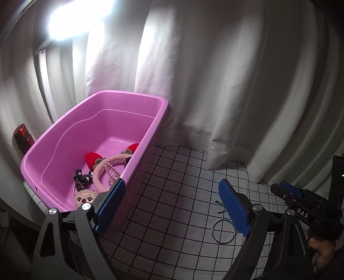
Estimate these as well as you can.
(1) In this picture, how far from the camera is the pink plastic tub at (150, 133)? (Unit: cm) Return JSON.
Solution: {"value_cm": 23.6}
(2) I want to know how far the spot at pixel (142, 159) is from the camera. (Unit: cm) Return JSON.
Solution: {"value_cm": 20.3}
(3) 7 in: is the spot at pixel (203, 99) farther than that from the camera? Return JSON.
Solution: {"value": true}
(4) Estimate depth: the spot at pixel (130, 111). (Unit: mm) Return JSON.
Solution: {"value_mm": 397}
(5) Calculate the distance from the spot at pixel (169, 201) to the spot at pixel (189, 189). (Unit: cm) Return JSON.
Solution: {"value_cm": 7.4}
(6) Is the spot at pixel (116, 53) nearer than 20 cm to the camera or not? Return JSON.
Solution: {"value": false}
